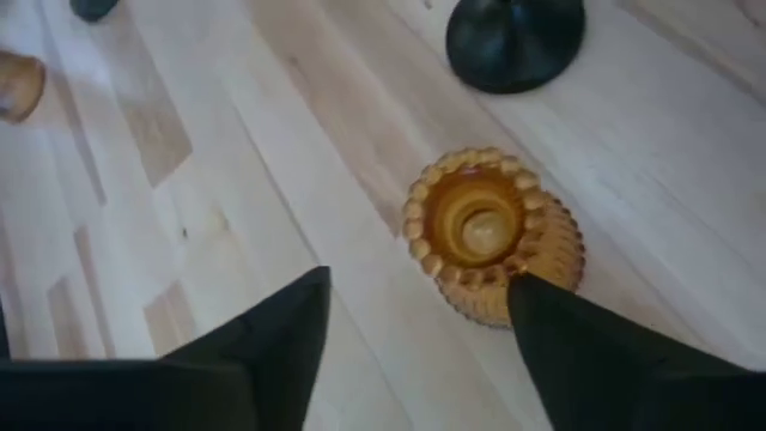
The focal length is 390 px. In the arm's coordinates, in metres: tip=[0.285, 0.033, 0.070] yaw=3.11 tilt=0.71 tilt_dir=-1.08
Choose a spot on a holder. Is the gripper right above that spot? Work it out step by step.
Holder: pixel (491, 234)
Where the gripper would land: (420, 283)
Error right in the image ≈ 0.020 m
Error up in the image ≈ 0.014 m
Image right, in the arm's axes = (cos(yaw), sin(yaw)) = (cos(3.11), sin(3.11)) = (-1.000, 0.032)
Image up, in the arm's axes = (-sin(yaw), cos(yaw)) = (-0.032, -1.000)
Move = error right × image right + error up × image up = 0.020 × (-1.000, 0.032) + 0.014 × (-0.032, -1.000) = (-0.020, -0.013) m
New position = tip + move = (0.285, 0.033) + (-0.020, -0.013) = (0.265, 0.020) m
Distance to move = √((-0.020)² + (-0.013)²) = 0.024 m
Lined up (within 0.02 m)? 0.024 ≥ 0.02, so no
